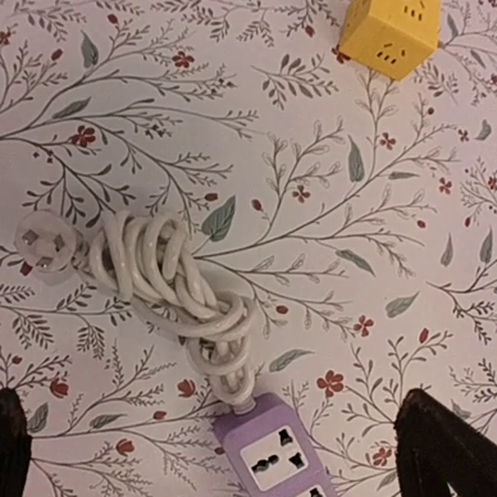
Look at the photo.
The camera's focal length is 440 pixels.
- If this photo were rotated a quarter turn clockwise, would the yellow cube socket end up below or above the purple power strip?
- below
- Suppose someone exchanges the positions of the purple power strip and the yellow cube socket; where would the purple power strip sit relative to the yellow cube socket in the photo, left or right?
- right
